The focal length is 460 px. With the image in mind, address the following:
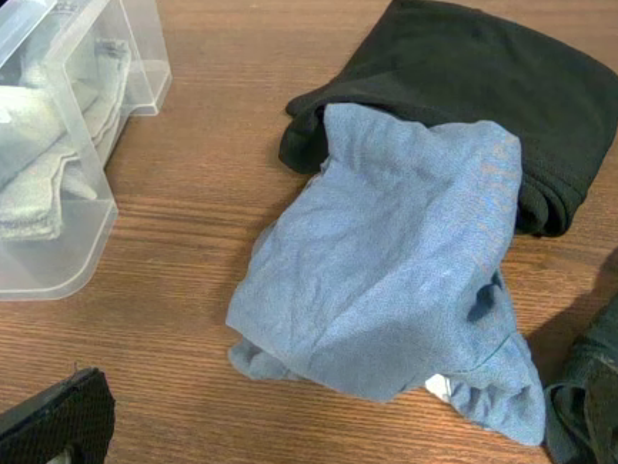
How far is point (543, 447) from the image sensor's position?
197 millimetres

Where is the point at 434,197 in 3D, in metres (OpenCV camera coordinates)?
(0.050, -0.014, 0.184)

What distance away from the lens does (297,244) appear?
212 mm

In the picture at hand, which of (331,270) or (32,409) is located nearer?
(32,409)

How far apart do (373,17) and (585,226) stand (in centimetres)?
30.1

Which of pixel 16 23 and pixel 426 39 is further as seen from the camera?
pixel 426 39

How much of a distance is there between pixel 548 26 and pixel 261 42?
27.6 centimetres

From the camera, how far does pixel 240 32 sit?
0.459 m

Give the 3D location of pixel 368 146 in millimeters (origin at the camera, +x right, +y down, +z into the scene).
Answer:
(28, -40, 213)

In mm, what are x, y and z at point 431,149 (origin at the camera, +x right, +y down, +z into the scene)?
(52, -35, 195)

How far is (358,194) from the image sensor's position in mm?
216

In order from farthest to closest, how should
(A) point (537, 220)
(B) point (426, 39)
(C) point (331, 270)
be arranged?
(B) point (426, 39), (A) point (537, 220), (C) point (331, 270)

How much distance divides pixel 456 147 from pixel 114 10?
247 mm

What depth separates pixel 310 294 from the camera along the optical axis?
19.5cm

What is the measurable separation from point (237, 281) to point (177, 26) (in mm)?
329

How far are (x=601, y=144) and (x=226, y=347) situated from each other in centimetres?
26.4

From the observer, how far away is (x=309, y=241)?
21.1cm

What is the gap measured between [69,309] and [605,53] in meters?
0.461

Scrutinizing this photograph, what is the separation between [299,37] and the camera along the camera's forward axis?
443 millimetres

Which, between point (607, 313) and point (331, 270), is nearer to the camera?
point (331, 270)

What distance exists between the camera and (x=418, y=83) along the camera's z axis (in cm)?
30.3

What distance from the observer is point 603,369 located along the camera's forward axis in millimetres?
86

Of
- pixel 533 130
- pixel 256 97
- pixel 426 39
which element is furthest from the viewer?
pixel 256 97
